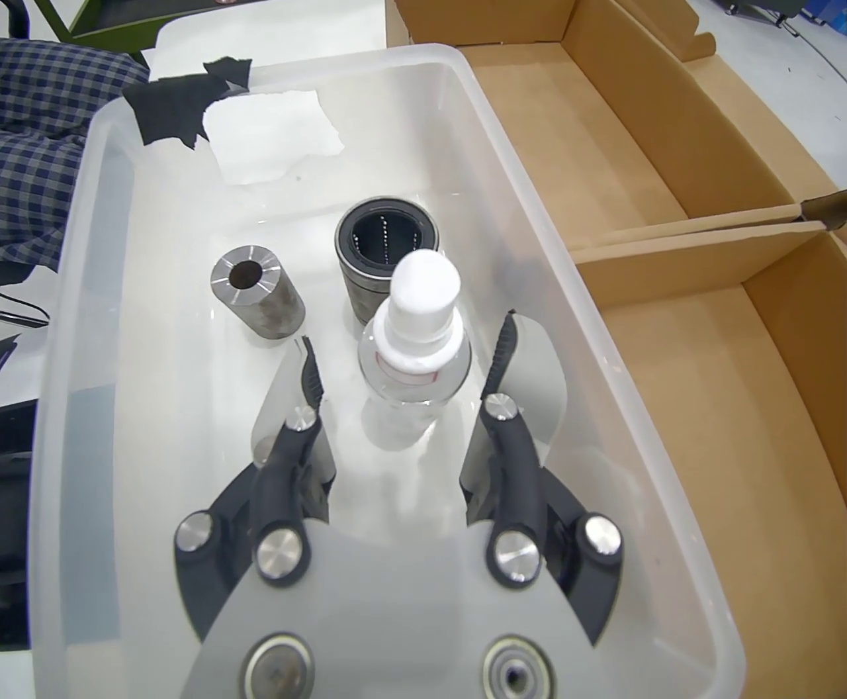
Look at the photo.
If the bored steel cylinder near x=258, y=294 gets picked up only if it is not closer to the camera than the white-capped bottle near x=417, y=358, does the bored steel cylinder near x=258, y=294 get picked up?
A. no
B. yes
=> B
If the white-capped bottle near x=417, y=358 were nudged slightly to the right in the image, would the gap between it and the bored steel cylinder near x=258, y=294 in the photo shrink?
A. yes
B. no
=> B
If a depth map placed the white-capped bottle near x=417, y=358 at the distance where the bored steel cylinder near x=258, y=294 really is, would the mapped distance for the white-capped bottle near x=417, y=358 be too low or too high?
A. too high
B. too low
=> A
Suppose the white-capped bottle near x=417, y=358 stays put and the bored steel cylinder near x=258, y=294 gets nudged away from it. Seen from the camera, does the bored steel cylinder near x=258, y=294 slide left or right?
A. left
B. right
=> A
